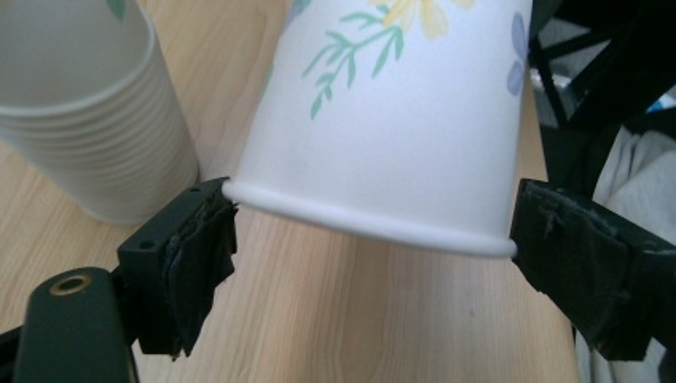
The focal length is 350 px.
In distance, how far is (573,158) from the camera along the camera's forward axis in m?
0.295

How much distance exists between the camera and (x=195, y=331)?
0.240ft

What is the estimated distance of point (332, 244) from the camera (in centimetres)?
20.9

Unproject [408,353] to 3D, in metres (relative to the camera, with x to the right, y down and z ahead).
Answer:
(0.038, 0.087, 0.186)

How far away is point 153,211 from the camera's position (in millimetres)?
195

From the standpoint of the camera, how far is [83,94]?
119 millimetres

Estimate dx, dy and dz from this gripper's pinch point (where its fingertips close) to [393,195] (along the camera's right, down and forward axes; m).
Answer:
(0.000, -0.001, -0.051)

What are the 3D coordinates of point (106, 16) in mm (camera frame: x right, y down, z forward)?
(-75, -57, 111)

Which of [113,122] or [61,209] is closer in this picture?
[113,122]

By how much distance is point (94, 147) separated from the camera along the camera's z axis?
139 millimetres

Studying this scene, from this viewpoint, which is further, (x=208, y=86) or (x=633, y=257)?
(x=208, y=86)

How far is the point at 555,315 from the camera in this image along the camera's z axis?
20.9 cm

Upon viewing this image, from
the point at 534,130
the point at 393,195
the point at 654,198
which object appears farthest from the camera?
the point at 534,130

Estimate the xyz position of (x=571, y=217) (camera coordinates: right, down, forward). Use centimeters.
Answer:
(5.0, 0.6, 7.3)

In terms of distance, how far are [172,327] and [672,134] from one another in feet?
1.370

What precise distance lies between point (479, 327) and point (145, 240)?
0.192m

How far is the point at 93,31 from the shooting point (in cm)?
11.0

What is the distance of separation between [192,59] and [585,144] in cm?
33.9

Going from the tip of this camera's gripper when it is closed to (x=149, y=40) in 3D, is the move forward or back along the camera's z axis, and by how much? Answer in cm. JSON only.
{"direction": "forward", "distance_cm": 2.3}

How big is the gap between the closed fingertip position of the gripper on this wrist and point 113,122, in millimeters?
104

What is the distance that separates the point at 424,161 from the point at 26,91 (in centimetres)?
12.9

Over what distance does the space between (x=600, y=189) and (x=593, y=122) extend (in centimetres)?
21.5

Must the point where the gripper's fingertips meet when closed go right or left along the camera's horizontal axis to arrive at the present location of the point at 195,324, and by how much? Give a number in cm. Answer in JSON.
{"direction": "left", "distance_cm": 4.0}

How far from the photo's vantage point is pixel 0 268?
0.177 m

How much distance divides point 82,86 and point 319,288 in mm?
142

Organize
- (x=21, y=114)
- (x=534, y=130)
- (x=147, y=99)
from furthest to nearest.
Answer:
1. (x=534, y=130)
2. (x=147, y=99)
3. (x=21, y=114)

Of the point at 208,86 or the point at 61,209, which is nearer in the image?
the point at 61,209
